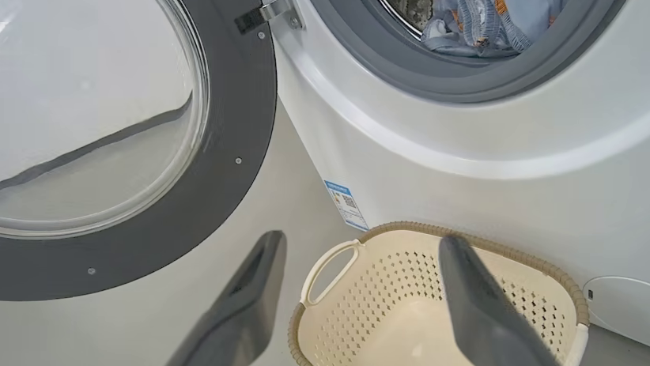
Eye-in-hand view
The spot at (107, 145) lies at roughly 0.41m from the camera.
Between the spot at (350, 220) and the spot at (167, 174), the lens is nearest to the spot at (167, 174).
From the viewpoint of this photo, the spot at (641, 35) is 0.22m away.
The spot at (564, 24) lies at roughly 0.25m from the camera.
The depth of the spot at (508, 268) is 0.40m.
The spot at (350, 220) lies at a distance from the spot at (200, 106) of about 0.34m.
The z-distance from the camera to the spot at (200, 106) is 0.44m.
